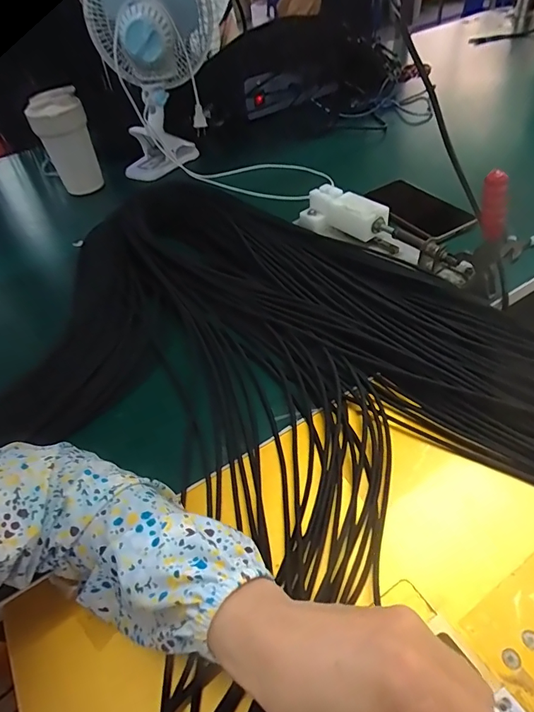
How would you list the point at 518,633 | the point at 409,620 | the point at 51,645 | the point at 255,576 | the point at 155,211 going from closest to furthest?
the point at 409,620 → the point at 255,576 → the point at 518,633 → the point at 51,645 → the point at 155,211

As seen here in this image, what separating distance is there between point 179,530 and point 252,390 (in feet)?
0.614

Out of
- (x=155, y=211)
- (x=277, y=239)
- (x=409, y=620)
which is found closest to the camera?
(x=409, y=620)

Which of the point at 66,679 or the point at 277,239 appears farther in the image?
the point at 277,239

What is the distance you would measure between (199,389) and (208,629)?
9.18 inches

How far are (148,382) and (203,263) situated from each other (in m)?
0.197

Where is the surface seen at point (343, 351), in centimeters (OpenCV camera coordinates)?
(7.5, -0.5, 42.9)

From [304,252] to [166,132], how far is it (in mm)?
481

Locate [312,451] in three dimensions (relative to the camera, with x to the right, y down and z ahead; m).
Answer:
(0.038, 0.080, 0.364)

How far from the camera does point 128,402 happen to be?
0.429 m

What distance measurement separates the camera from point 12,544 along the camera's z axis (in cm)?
25.9

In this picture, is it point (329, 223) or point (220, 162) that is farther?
point (220, 162)

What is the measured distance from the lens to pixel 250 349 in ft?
1.528

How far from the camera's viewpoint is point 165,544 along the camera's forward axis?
247mm

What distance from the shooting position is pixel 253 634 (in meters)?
0.210

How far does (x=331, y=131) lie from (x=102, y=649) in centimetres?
94.1

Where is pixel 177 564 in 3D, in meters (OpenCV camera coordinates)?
(-0.049, 0.114, 0.240)

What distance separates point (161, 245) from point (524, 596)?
0.530 m

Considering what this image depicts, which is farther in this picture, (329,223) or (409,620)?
(329,223)

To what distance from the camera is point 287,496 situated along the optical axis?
0.342 metres

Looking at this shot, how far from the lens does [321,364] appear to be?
430mm

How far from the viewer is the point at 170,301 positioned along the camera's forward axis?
0.521 m

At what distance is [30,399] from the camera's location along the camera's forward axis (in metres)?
0.406
